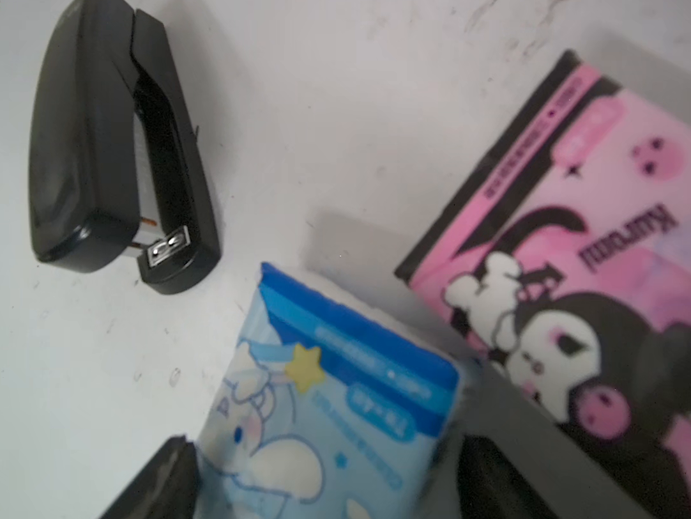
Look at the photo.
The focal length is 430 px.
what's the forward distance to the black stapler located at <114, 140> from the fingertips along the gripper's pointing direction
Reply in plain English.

Around 5 cm to go.

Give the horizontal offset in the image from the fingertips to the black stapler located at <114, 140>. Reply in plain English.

6 cm left, approximately.

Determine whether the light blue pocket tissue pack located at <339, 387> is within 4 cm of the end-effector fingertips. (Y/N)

Y

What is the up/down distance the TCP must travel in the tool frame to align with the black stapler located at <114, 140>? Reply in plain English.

I'd say 5 cm up.

